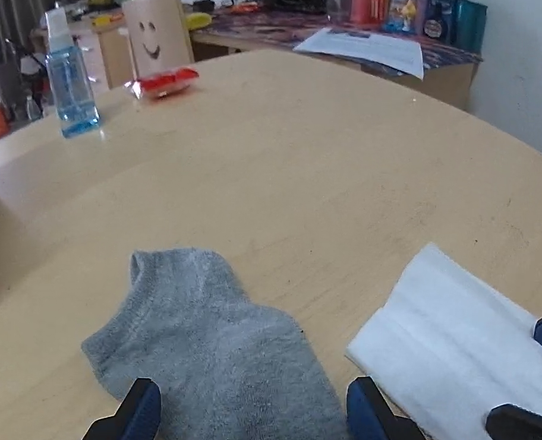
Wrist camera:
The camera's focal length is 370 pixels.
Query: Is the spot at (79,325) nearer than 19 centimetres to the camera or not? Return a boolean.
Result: True
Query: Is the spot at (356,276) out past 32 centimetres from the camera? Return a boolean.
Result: False
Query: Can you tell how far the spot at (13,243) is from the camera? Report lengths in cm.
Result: 19.3 centimetres
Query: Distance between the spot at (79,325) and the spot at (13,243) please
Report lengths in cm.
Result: 9.7 centimetres
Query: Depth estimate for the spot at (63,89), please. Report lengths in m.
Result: 0.288 metres
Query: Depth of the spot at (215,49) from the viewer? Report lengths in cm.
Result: 81.5 centimetres
